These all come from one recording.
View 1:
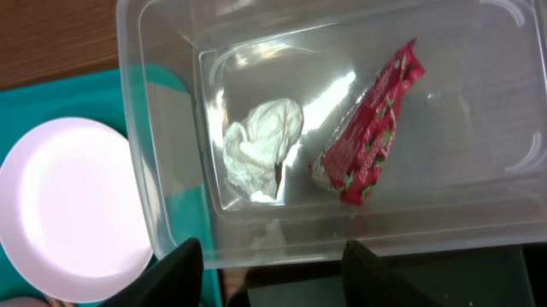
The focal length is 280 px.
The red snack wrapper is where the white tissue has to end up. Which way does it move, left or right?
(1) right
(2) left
1

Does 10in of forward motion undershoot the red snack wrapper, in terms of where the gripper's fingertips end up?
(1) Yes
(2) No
2

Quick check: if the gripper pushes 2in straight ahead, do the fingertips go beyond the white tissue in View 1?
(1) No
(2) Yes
1

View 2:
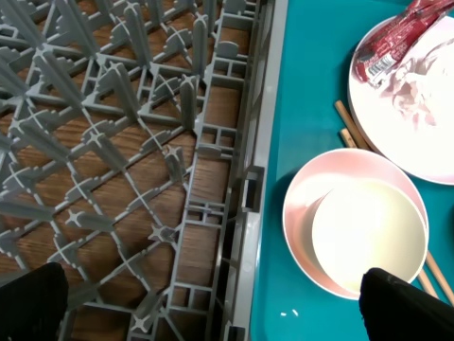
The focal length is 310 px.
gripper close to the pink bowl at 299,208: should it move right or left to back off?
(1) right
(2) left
2

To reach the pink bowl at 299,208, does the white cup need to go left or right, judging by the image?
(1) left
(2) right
1

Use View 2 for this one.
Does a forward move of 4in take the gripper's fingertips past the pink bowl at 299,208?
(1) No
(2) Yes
1

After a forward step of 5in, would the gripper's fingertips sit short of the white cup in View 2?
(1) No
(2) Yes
1

